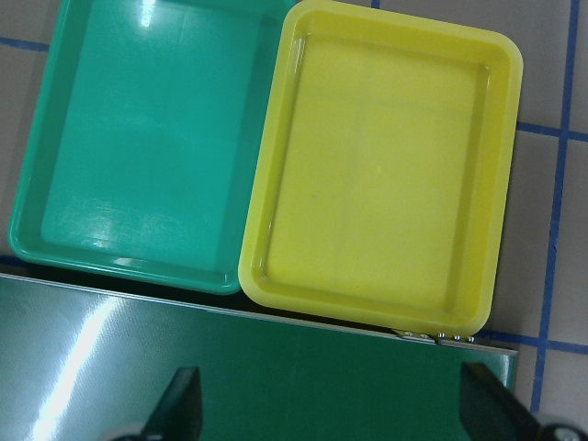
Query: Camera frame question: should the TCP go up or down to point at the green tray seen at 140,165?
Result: up
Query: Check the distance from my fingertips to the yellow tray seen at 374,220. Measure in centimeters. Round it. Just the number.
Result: 32
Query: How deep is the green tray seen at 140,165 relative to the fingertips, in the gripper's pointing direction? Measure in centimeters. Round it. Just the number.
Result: 31
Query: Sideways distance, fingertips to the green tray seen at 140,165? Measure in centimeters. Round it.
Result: 18 to the left
